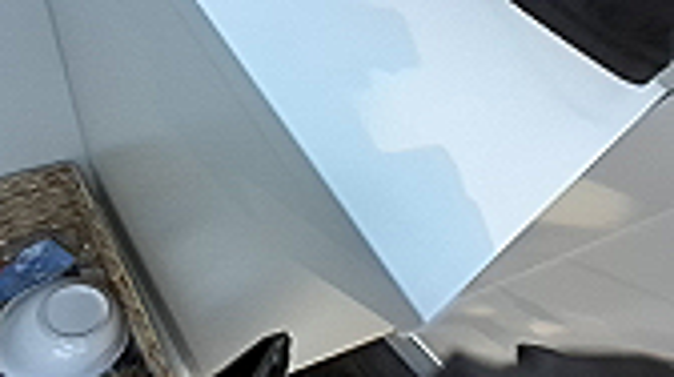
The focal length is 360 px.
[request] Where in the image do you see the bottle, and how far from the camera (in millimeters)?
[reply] No bottle in this image.
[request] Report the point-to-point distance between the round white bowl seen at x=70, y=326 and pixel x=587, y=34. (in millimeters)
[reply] 769
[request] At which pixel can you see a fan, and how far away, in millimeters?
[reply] No fan in view.
